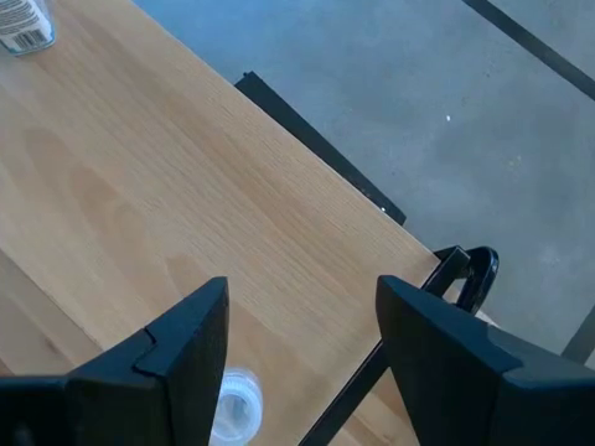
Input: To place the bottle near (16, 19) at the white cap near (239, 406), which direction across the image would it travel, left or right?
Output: right
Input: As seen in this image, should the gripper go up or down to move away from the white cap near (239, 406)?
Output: up
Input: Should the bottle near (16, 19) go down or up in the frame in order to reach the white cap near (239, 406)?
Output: down
